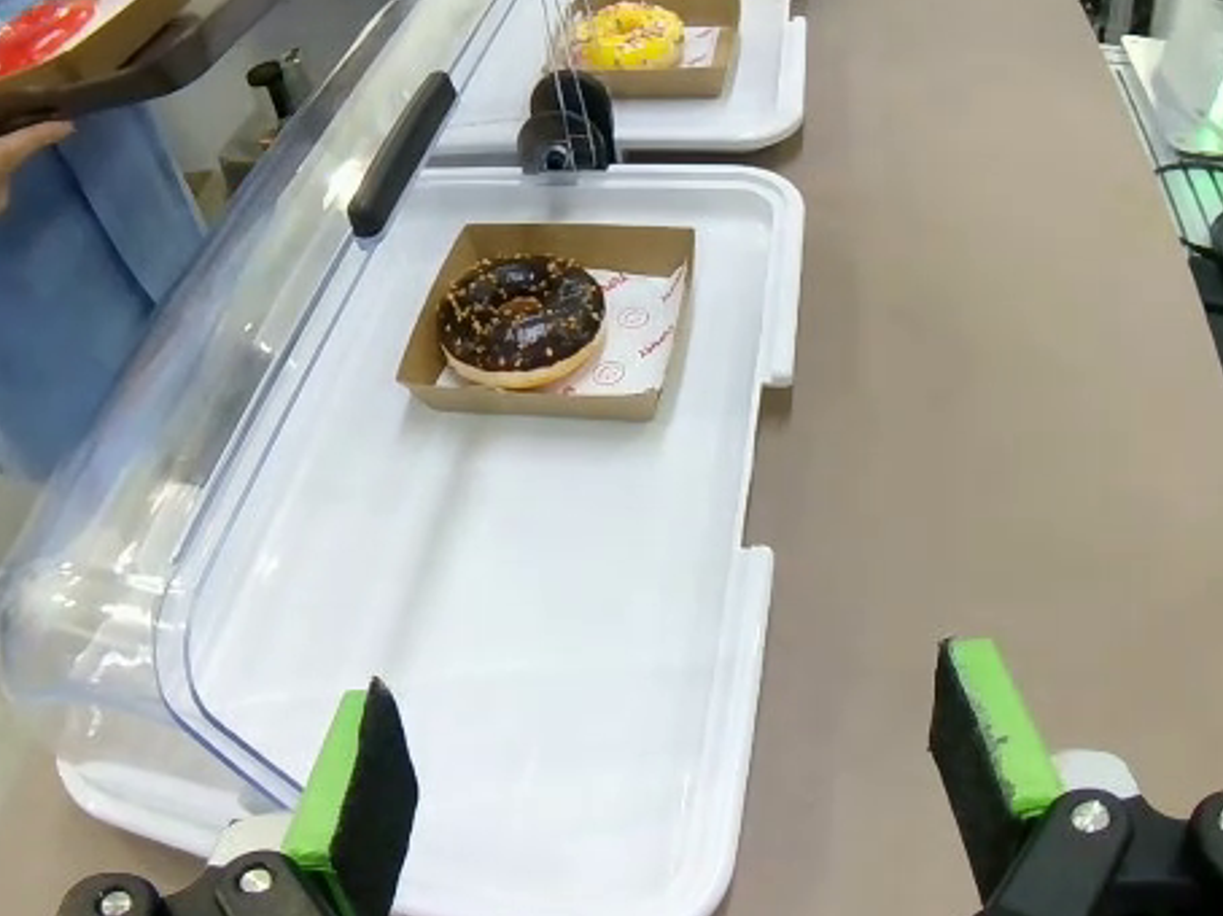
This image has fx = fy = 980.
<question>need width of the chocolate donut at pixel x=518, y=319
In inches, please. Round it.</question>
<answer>3</answer>
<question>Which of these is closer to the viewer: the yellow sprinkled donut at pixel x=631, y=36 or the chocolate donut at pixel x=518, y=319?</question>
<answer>chocolate donut</answer>
